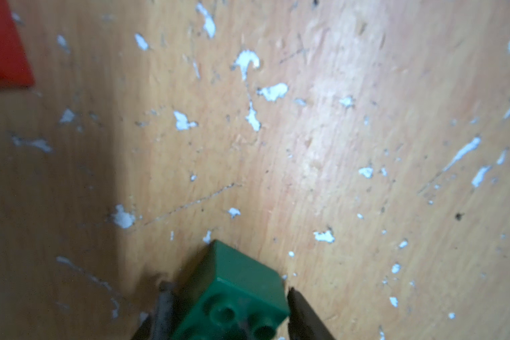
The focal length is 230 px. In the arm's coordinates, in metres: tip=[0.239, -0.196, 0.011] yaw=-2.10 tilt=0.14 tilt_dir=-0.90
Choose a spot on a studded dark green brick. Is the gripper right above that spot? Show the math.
Studded dark green brick: at (232, 310)
Where the gripper would land: (227, 302)
Error right in the picture ≈ 0.001 m
Error up in the picture ≈ 0.011 m, after correcting for the viewing angle (in raw pixels, the point is below the landing spot)
Picture right, in the arm's axes = (cos(yaw), sin(yaw)) = (cos(-2.10), sin(-2.10)) = (-0.505, -0.863)
Picture up, in the arm's axes = (-sin(yaw), cos(yaw)) = (0.863, -0.505)
Move = error right × picture right + error up × picture up = 0.001 × (-0.505, -0.863) + 0.011 × (0.863, -0.505) = (0.009, -0.006) m
New position = tip + move = (0.239, -0.196) + (0.009, -0.006) = (0.248, -0.202) m
Distance to move = √(0.009² + (-0.006)²) = 0.011 m
Lined up (within 0.02 m)? 0.011 < 0.02, so yes
